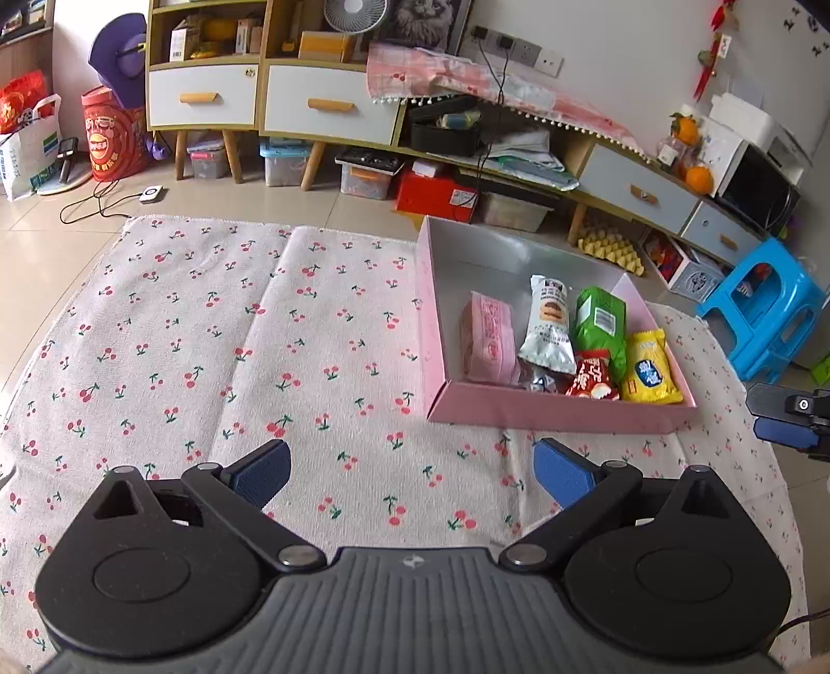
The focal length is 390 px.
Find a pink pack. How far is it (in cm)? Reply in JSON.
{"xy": [487, 339], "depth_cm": 28.0}
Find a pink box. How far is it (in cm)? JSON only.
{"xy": [519, 408], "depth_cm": 24.9}
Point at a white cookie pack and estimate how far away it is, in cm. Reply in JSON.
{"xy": [544, 324], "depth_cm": 29.3}
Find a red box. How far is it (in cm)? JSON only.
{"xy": [434, 194], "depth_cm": 103.3}
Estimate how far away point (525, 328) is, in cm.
34.4
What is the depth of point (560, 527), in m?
0.07
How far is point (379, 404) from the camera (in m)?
0.26
